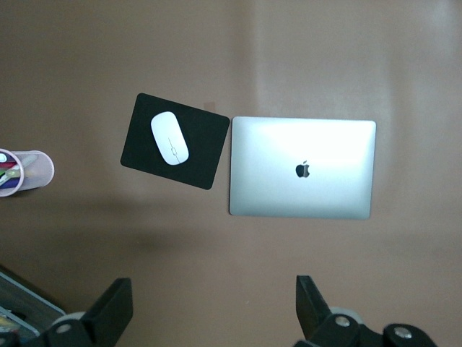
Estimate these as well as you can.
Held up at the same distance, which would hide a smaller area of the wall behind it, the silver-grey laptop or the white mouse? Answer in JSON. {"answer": "the white mouse"}
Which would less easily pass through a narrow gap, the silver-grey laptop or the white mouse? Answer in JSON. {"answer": "the silver-grey laptop"}
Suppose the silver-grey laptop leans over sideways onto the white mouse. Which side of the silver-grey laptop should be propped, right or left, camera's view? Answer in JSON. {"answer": "left"}
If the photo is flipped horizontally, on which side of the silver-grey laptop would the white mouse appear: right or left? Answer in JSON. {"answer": "right"}
